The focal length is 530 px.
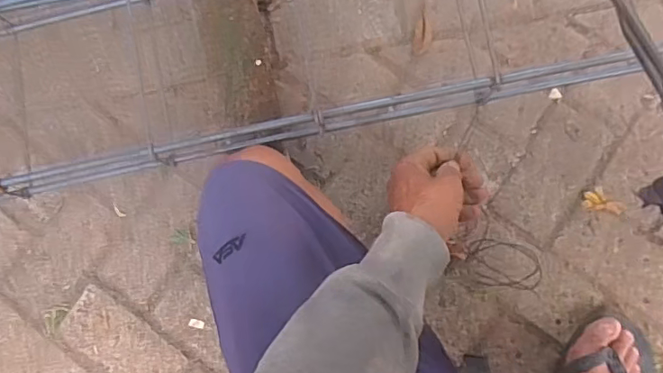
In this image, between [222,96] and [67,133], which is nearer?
[222,96]

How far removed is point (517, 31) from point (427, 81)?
0.502 feet

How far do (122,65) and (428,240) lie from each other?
60.7 cm

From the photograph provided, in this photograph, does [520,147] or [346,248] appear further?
[520,147]

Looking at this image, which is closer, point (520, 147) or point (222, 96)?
point (222, 96)

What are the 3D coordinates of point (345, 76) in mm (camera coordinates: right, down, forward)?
(19, -168, 828)

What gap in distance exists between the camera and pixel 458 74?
0.819m

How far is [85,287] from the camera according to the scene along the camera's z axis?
782mm

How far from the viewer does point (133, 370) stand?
757mm

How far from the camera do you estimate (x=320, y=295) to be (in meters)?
0.467

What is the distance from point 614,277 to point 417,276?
0.438 metres

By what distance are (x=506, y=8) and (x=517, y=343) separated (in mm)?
492

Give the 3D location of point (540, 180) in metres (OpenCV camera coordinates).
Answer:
(0.300, -0.007, 0.801)

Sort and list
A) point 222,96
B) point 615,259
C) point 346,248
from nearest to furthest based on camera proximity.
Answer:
point 346,248 → point 222,96 → point 615,259

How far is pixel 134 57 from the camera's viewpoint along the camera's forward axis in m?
0.837

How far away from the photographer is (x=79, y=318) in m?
0.772

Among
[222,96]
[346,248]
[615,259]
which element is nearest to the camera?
[346,248]

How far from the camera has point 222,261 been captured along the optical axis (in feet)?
1.747

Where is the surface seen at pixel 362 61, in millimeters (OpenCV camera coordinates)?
(45, -191, 832)

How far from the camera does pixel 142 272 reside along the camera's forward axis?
0.789 m

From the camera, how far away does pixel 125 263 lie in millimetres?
792

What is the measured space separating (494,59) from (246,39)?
0.380m

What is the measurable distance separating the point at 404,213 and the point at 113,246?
0.516m
